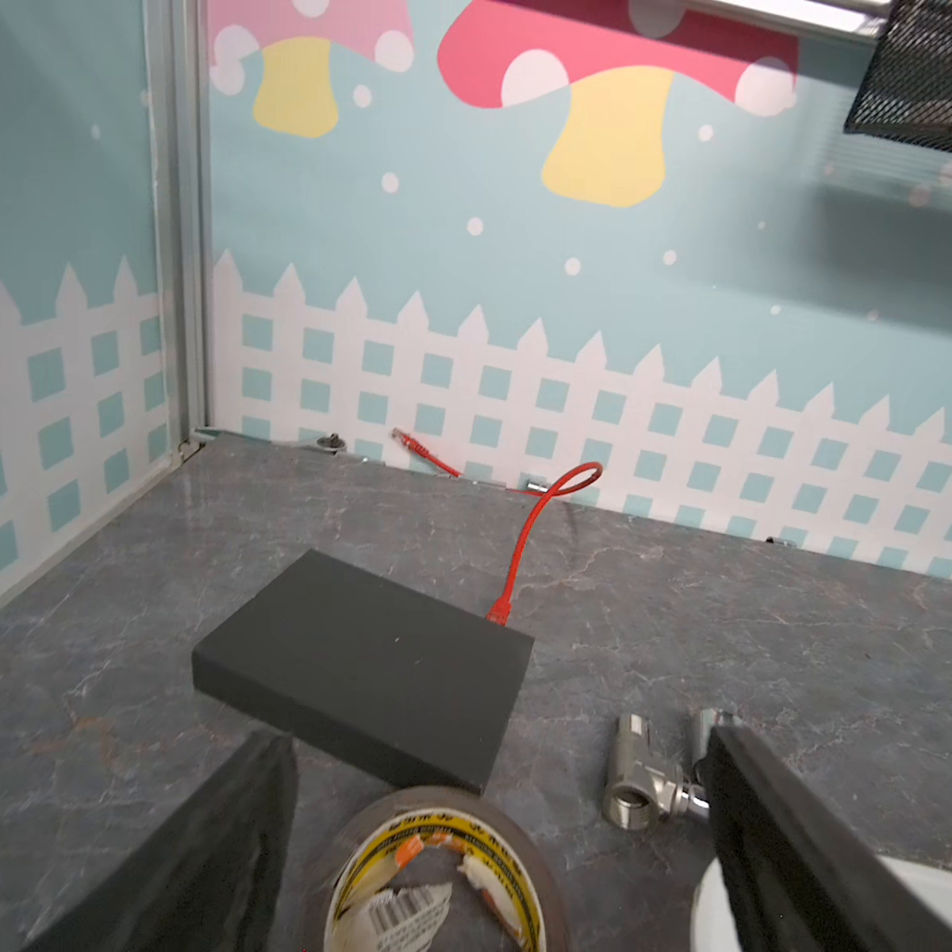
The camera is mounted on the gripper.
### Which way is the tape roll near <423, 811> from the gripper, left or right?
left

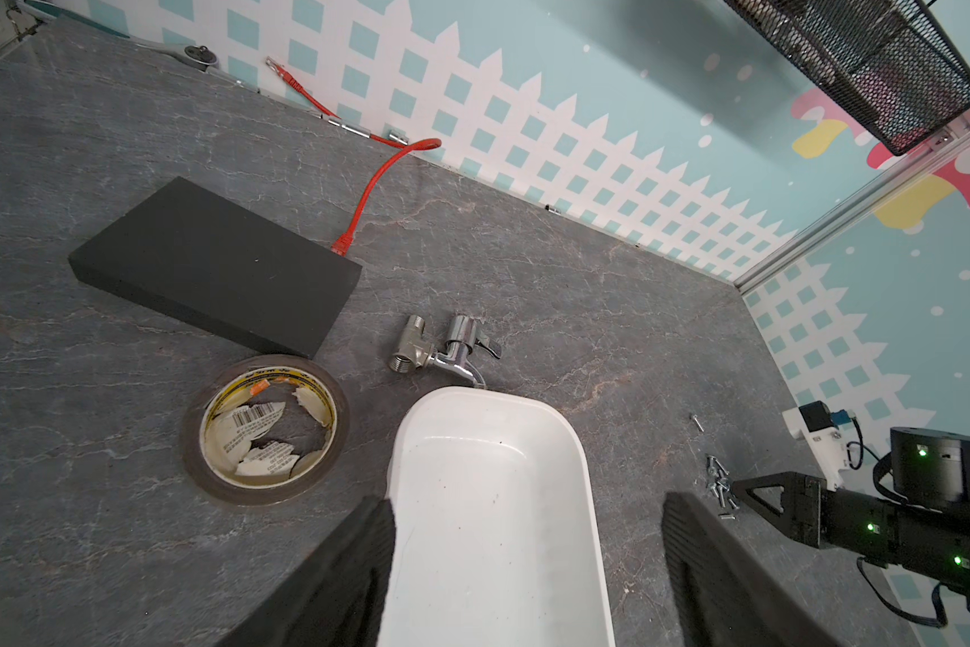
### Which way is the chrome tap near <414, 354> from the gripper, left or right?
left

